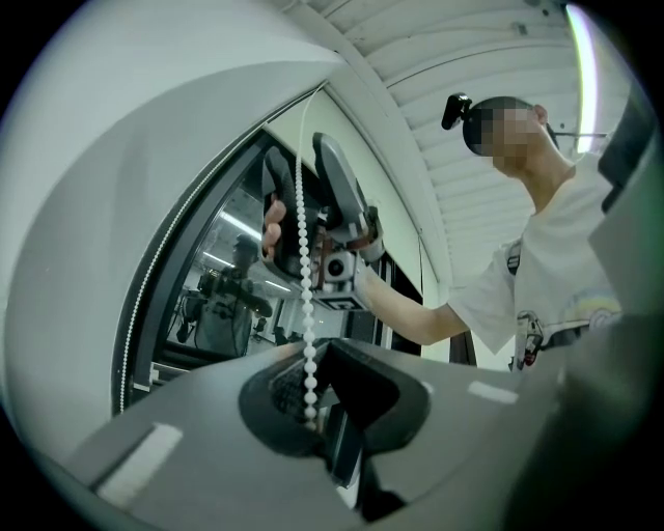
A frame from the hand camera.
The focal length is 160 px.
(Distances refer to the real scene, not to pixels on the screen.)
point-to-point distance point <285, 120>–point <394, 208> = 928 mm
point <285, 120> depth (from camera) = 389 mm
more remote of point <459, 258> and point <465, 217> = point <459, 258>
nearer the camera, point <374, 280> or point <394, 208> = point <374, 280>
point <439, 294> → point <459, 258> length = 722 mm
